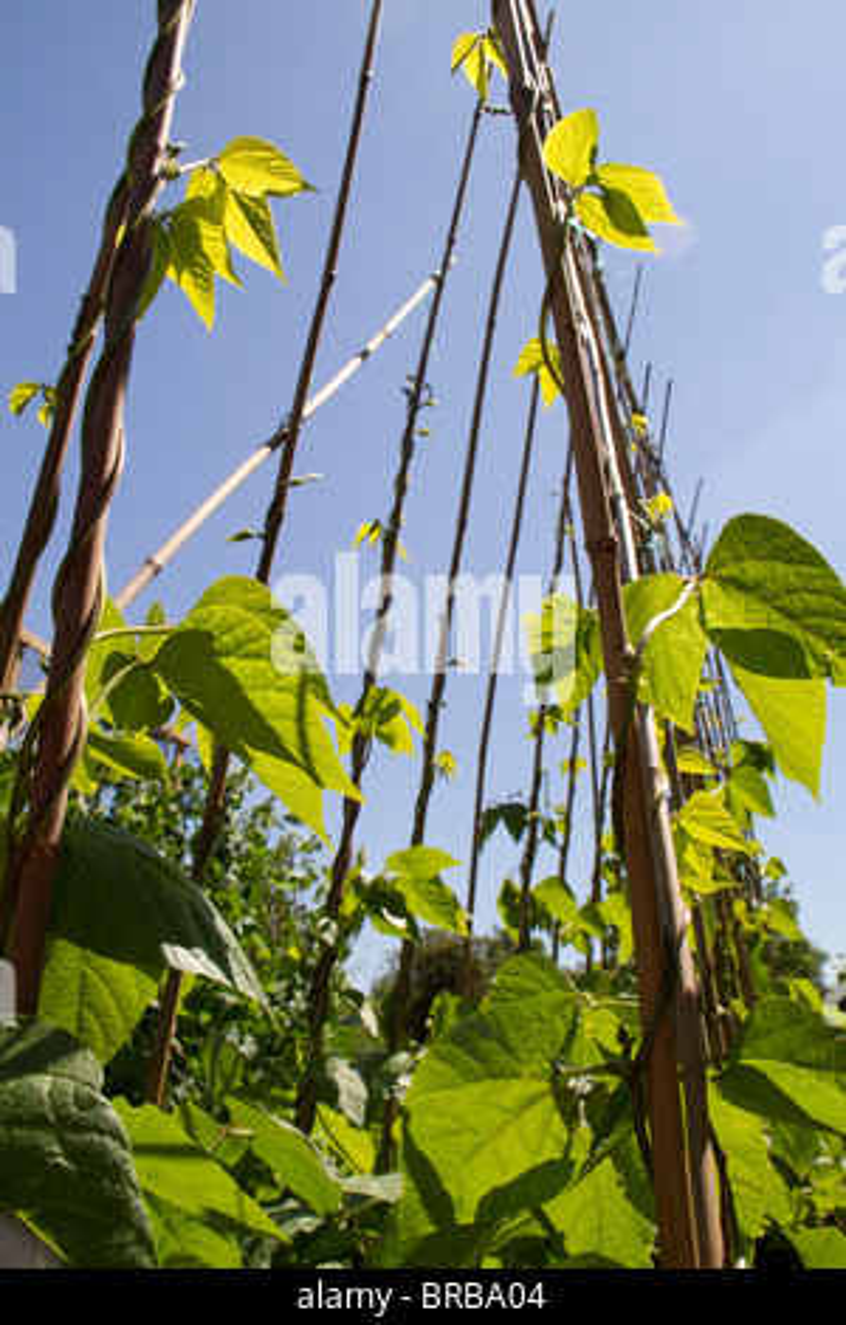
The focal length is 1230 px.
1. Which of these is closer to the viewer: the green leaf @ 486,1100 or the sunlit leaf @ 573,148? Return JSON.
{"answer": "green leaf"}
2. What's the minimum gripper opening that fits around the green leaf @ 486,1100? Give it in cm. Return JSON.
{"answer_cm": 8}
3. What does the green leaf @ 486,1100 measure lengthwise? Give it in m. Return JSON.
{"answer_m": 0.14}
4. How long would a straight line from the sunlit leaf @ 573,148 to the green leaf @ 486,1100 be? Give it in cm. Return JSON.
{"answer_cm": 51}
